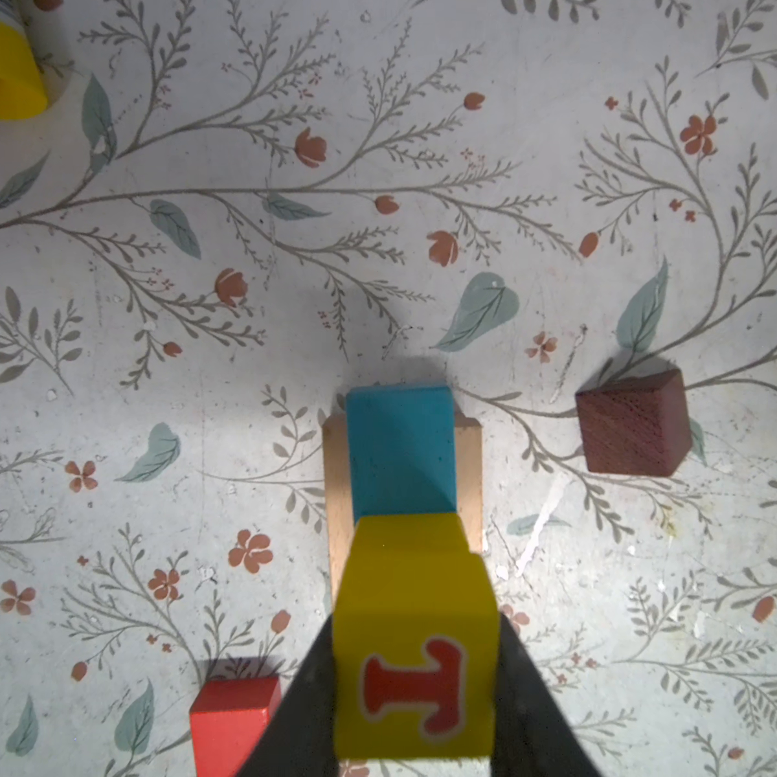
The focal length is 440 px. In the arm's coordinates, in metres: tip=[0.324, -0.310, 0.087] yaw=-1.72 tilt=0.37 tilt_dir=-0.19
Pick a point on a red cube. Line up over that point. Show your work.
Red cube: at (230, 716)
Going straight down, the gripper lands at: (411, 641)
Error right in the image ≈ -0.065 m
Error up in the image ≈ -0.068 m
Image right, in the arm's axes = (cos(yaw), sin(yaw)) = (cos(-1.72), sin(-1.72)) = (-0.149, -0.989)
Image up, in the arm's axes = (-sin(yaw), cos(yaw)) = (0.989, -0.149)
Move = error right × image right + error up × image up = -0.065 × (-0.149, -0.989) + (-0.068) × (0.989, -0.149) = (-0.058, 0.074) m
New position = tip + move = (0.324, -0.310) + (-0.058, 0.074) = (0.266, -0.236) m
Length of the move = √((-0.058)² + 0.074²) = 0.094 m
Lined up to begin with (within 0.02 m)? 0.094 ≥ 0.02, so no
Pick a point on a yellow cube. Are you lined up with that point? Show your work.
Yellow cube: at (416, 647)
Going straight down, the gripper lands at: (411, 641)
Error right in the image ≈ 0.001 m
Error up in the image ≈ 0.009 m
Image right, in the arm's axes = (cos(yaw), sin(yaw)) = (cos(-1.72), sin(-1.72)) = (-0.149, -0.989)
Image up, in the arm's axes = (-sin(yaw), cos(yaw)) = (0.989, -0.149)
Move = error right × image right + error up × image up = 0.001 × (-0.149, -0.989) + 0.009 × (0.989, -0.149) = (0.009, -0.002) m
New position = tip + move = (0.324, -0.310) + (0.009, -0.002) = (0.333, -0.312) m
Length of the move = √(0.009² + (-0.002)²) = 0.009 m
Lined up (within 0.02 m)? 0.009 < 0.02, so yes
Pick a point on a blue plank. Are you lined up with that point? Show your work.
Blue plank: at (402, 451)
Going straight down, the gripper lands at: (411, 641)
Error right in the image ≈ -0.002 m
Error up in the image ≈ 0.032 m
Image right, in the arm's axes = (cos(yaw), sin(yaw)) = (cos(-1.72), sin(-1.72)) = (-0.149, -0.989)
Image up, in the arm's axes = (-sin(yaw), cos(yaw)) = (0.989, -0.149)
Move = error right × image right + error up × image up = -0.002 × (-0.149, -0.989) + 0.032 × (0.989, -0.149) = (0.032, -0.003) m
New position = tip + move = (0.324, -0.310) + (0.032, -0.003) = (0.356, -0.313) m
Length of the move = √(0.032² + (-0.003)²) = 0.032 m
Lined up (within 0.02 m)? 0.032 ≥ 0.02, so no
